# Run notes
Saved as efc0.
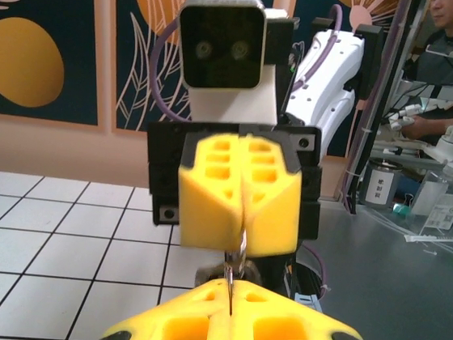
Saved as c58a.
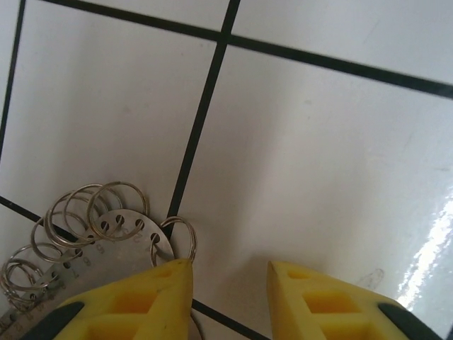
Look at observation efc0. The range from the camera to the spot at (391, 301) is fifty-one centimetres.
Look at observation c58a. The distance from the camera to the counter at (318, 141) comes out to nine centimetres.
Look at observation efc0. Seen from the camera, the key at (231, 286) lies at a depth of eight centimetres.
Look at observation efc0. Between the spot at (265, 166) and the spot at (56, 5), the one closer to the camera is the spot at (265, 166).
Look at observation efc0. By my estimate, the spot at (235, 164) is thirteen centimetres from the camera.
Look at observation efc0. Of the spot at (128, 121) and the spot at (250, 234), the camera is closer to the spot at (250, 234).
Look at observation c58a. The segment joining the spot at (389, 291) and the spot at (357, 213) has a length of three centimetres.
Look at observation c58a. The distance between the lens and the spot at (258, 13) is nine centimetres.
